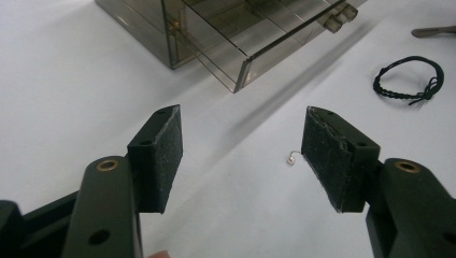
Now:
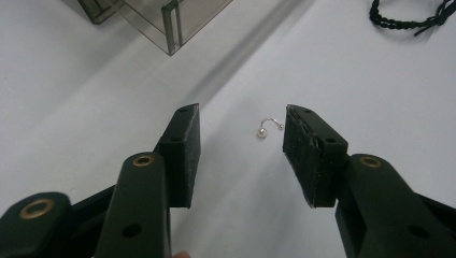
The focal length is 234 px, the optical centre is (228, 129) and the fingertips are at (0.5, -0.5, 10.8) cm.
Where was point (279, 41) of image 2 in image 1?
[304, 97]
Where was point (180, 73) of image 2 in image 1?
[230, 110]
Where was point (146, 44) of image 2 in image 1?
[210, 84]
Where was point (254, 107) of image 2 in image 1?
[285, 141]
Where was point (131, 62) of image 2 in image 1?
[195, 98]
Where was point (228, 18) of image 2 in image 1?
[267, 76]
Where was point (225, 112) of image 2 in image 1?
[262, 142]
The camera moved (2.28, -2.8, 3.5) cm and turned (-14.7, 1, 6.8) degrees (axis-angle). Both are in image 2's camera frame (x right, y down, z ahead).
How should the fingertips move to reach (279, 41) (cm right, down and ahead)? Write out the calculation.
Match in image 1: (304, 97)
Lens distortion: small
With the camera's turn undone = (304, 97) rotated by (14.7, -1, -6.8) degrees = (297, 23)
Parallax in x = 297 - 279 = 18 px
Pixels from centre = 297 - 228 = 69 px
Depth = (focal length × move right - pixels from centre × move ahead) / parallax = (234 × 2.28 - 69 × 3.5) / 18 = (533.52 - 241.5) / 18 = 292.02 / 18 = 16.2 cm
Right of the camera = (x - centre x) × depth / focal length = (279 - 228) × 16.2 / 234 = 3.5 cm
Down from the camera = (y - centre y) × depth / focal length = (41 - 129) × 16.2 / 234 = -6.1 cm
From the fingertips = (right, down, depth) - fingertips = (3.5, -6.1, 16.2) - (0.5, -0.5, 10.8) = (3.0, -5.6, 5.4) cm
If I closed now, would that point be between the fingertips? no
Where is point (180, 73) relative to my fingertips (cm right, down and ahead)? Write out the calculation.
Match in image 1: (230, 110)
Lens distortion: small
With the camera's turn undone = (230, 110) rotated by (14.7, -1, -6.8) degrees = (220, 47)
Parallax in x = 220 - 180 = 40 px
Pixels from centre = 220 - 228 = -8 px
Depth = (focal length × move right - pixels from centre × move ahead) / parallax = (234 × 2.28 - (-8) × 3.5) / 40 = (533.52 - (-28)) / 40 = 561.52 / 40 = 14.0 cm
Right of the camera = (x - centre x) × depth / focal length = (180 - 228) × 14.0 / 234 = -2.9 cm
Down from the camera = (y - centre y) × depth / focal length = (73 - 129) × 14.0 / 234 = -3.4 cm
From the fingertips = (right, down, depth) - fingertips = (-2.9, -3.4, 14.0) - (0.5, -0.5, 10.8) = (-3.4, -2.9, 3.2) cm
If I closed now, would that point be between the fingertips? no
